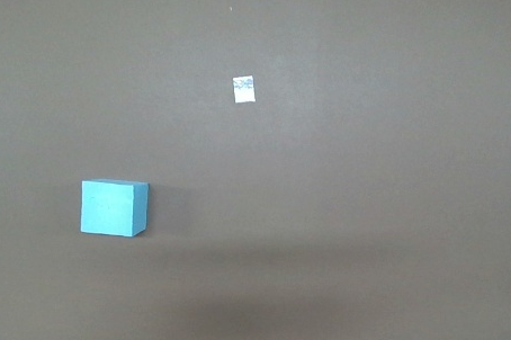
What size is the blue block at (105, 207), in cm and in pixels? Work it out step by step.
Actual size ≈ 7.4 cm
Edges: (82, 206), (146, 209)
Apparent size = √((146 − 82)² + (209 − 206)²) = 64 px
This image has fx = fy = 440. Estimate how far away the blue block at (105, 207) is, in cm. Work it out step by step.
Distance from the camera = focal length × actual size / apparent size = 440 × 7.4 / 64 = 50.9 cm
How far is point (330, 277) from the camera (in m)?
0.565
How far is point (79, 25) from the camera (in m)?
0.516
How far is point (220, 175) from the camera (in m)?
0.546
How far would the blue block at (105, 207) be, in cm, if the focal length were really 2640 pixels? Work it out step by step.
Distance from the camera = focal length × actual size / apparent size = 2640 × 7.4 / 64 = 305.2 cm
